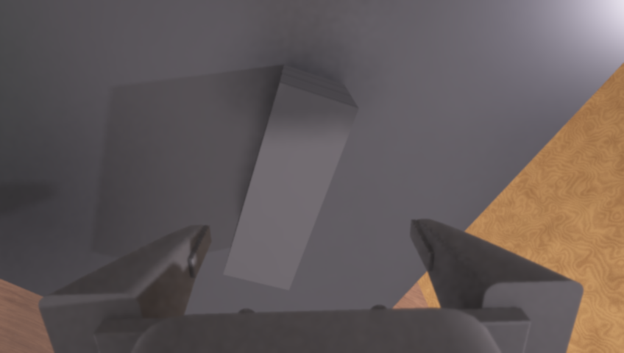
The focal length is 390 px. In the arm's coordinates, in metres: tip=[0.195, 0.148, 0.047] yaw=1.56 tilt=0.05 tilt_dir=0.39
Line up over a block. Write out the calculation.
Block: pixel (290, 176)
Where the gripper would land: (307, 172)
Offset right in the image ≈ -0.011 m
Offset up in the image ≈ -0.003 m
Image right, in the arm's axes = (cos(yaw), sin(yaw)) = (cos(1.56), sin(1.56)) = (0.011, 1.000)
Image up, in the arm's axes = (-sin(yaw), cos(yaw)) = (-1.000, 0.011)
Move = offset right × image right + offset up × image up = -0.011 × (0.011, 1.000) + (-0.003) × (-1.000, 0.011) = (0.003, -0.011) m
Goal = tip + move = (0.195, 0.148) + (0.003, -0.011) = (0.198, 0.137) m
Distance to move = √(0.003² + (-0.011)²) = 0.011 m
Lined up before moving (within 0.02 m)? 0.011 < 0.02, so yes
